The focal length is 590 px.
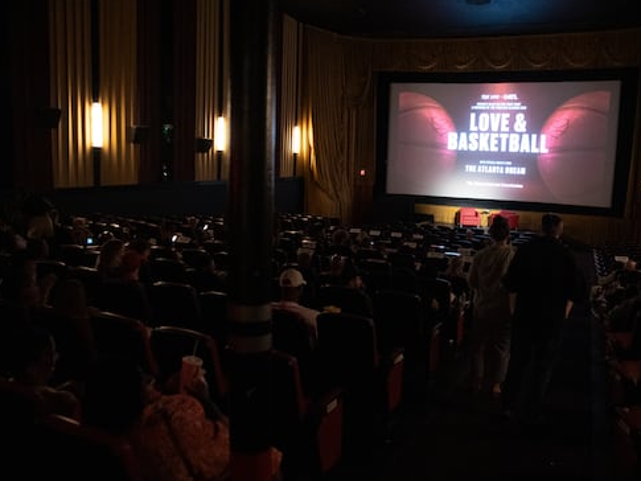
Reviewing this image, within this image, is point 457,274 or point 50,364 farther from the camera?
point 457,274

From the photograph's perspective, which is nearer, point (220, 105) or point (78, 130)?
point (78, 130)

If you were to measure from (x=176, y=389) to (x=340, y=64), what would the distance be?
16.2 metres

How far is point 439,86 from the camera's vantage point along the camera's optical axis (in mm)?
16969

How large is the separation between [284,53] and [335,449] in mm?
14182

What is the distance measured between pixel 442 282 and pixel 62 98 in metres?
7.74

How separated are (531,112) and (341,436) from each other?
1438 cm

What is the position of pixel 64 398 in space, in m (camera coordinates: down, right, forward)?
(0.61, -0.99, 2.35)

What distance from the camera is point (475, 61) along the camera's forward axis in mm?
16530

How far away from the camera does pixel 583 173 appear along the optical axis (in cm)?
1553

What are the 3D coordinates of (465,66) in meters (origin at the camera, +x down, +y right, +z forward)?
(-4.93, 4.13, 16.65)

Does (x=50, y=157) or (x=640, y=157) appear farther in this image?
(x=640, y=157)

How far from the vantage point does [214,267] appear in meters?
5.89

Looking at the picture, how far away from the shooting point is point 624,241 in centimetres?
1500

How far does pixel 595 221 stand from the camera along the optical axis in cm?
1552

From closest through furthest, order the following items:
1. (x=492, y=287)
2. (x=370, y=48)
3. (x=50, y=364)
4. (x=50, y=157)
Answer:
(x=50, y=364) < (x=492, y=287) < (x=50, y=157) < (x=370, y=48)

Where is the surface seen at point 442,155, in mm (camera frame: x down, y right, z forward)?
(-2463, 3514, 17006)

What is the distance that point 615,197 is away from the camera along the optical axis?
15.3m

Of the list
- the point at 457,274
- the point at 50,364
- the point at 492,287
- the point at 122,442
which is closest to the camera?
the point at 122,442

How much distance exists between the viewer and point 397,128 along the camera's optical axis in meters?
17.8

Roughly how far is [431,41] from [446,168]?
370cm

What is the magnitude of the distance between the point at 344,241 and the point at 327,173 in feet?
34.8

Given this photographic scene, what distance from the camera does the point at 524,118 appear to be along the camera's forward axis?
52.1ft
